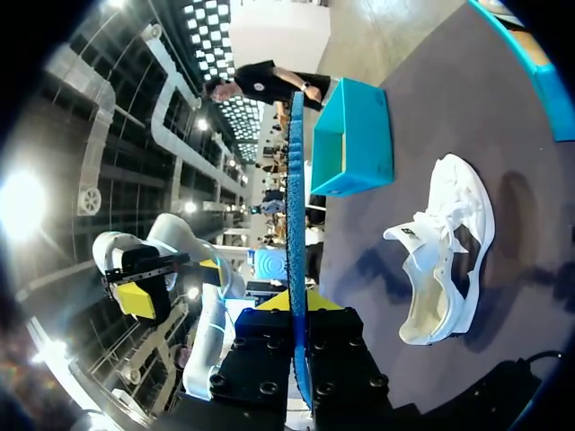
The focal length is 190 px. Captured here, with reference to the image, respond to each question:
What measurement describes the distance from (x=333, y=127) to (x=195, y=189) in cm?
741.1

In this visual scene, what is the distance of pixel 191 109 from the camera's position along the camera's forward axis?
5340mm

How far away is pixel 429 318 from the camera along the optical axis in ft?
0.683

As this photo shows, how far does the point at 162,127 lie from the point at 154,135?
17.70 inches

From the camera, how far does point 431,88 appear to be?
25.2 cm

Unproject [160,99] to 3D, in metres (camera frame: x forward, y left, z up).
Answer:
(3.517, 4.100, 3.573)

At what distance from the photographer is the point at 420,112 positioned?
305mm

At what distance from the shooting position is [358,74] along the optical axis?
82.14 inches

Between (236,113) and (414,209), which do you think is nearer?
(414,209)

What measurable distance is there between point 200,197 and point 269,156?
322.0 cm

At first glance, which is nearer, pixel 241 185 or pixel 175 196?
pixel 175 196

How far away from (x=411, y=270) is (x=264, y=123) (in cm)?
756.7

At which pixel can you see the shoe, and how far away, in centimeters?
[445, 252], 17.5 centimeters

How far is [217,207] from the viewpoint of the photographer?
23.650ft

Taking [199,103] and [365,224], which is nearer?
[365,224]

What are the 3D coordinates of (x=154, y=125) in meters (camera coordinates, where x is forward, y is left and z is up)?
(3.688, 4.190, 2.746)

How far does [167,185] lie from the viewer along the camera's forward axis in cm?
507.8

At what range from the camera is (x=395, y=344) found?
0.340m

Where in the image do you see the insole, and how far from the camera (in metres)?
(296,206), 0.064 metres
